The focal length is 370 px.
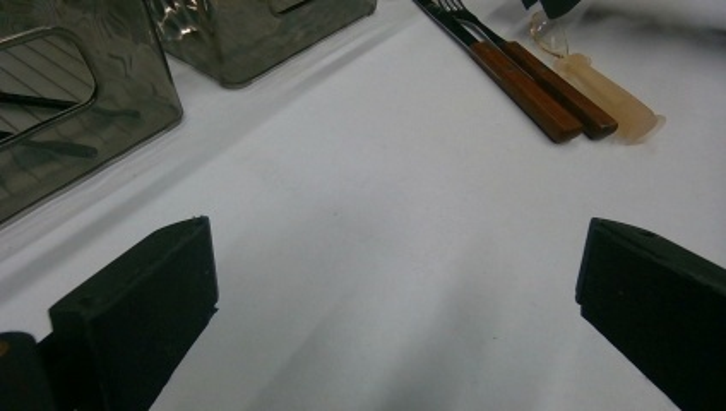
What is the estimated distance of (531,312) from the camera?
14.6 centimetres

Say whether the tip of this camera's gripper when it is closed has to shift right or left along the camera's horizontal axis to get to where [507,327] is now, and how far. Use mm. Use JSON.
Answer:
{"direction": "right", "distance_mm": 45}

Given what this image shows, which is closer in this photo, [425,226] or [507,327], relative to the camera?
[507,327]

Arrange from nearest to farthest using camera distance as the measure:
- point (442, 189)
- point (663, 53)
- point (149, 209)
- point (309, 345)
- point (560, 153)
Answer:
1. point (309, 345)
2. point (149, 209)
3. point (442, 189)
4. point (560, 153)
5. point (663, 53)

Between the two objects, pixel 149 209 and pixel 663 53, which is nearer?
pixel 149 209

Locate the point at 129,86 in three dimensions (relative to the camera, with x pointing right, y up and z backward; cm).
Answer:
(-10.2, 5.2, -16.1)

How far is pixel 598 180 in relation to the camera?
0.646ft

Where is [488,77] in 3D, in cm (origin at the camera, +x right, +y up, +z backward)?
(8.4, 8.6, -24.9)

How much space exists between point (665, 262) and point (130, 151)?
20.4cm

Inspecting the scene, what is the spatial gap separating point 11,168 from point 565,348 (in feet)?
0.72

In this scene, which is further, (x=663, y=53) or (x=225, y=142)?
(x=663, y=53)

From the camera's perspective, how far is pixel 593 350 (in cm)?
13.9

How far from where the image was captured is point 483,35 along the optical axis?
278mm

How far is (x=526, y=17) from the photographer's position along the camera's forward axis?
12.35 inches

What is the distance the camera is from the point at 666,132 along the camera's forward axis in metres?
0.23

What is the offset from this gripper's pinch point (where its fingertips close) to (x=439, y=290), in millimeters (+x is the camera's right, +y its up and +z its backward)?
(21, -26, -35)

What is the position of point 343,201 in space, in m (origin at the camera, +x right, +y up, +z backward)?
(-0.009, 0.002, -0.172)

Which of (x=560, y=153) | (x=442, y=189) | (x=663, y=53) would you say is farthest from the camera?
(x=663, y=53)

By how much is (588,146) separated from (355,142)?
0.14 metres

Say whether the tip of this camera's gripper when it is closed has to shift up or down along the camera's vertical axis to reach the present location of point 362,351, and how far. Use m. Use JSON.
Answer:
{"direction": "down", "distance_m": 0.044}

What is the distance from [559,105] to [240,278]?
7.86 inches

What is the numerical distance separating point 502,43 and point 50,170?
0.28 metres

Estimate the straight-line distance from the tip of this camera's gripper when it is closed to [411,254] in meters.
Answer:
0.05

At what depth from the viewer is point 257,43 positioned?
0.21 meters

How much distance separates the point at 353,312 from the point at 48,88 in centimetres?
20.4

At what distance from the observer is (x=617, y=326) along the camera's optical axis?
76 mm

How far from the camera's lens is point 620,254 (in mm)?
74
